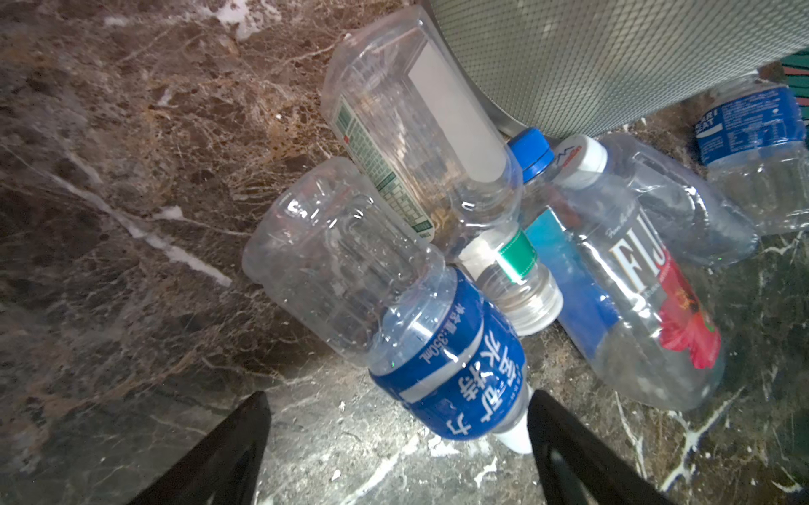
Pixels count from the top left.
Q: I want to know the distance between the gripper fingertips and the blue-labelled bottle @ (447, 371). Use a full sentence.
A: Measured at the fingertips, my distance to the blue-labelled bottle @ (447, 371) is 2.5 cm.
